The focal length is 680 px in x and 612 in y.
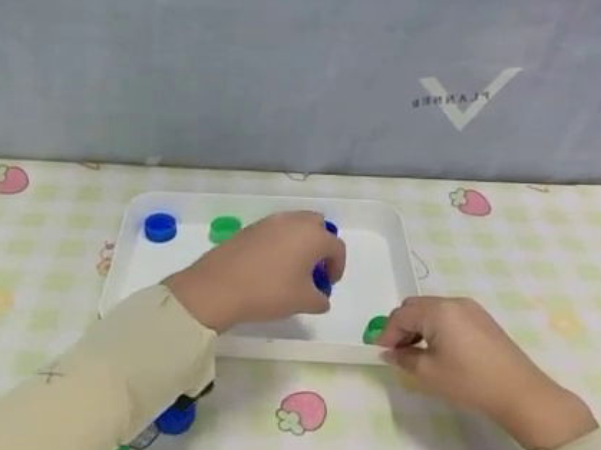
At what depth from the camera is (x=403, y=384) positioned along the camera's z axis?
1.899 feet

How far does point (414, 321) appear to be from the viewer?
0.519 metres

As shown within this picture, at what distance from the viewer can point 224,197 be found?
2.428 ft

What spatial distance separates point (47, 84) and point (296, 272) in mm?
352

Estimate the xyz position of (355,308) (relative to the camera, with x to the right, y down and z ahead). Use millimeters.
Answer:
(49, 82, 640)

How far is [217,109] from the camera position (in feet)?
2.268

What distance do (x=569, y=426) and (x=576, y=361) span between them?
177mm

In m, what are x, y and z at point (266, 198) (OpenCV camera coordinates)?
(-0.038, -0.032, 0.742)

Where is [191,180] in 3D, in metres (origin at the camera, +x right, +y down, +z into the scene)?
(-0.122, -0.055, 0.755)

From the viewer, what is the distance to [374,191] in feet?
2.574

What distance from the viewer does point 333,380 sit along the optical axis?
0.578m

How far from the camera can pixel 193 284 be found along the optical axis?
1.410ft

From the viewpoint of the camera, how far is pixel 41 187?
0.725 m

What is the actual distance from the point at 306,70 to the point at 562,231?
0.343m

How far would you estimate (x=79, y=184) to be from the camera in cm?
73.2
